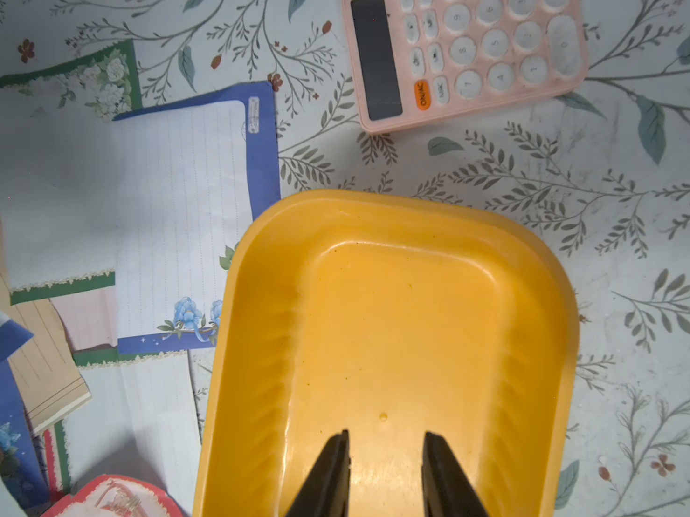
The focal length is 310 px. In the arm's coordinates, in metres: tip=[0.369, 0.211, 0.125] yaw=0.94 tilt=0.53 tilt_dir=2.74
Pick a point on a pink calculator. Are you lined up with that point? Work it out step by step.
Pink calculator: at (465, 58)
Going straight down, the gripper lands at: (414, 368)
Offset right in the picture ≈ 0.030 m
Offset up in the picture ≈ 0.177 m
Picture right, in the arm's axes = (cos(yaw), sin(yaw)) = (cos(0.94), sin(0.94)) = (0.590, 0.808)
Picture up, in the arm's axes = (-sin(yaw), cos(yaw)) = (-0.808, 0.590)
Move = offset right × picture right + offset up × picture up = 0.030 × (0.590, 0.808) + 0.177 × (-0.808, 0.590) = (-0.125, 0.129) m
New position = tip + move = (0.369, 0.211) + (-0.125, 0.129) = (0.244, 0.340) m
Distance to move = √((-0.125)² + 0.129²) = 0.180 m
Lined up (within 0.02 m)? 0.180 ≥ 0.02, so no
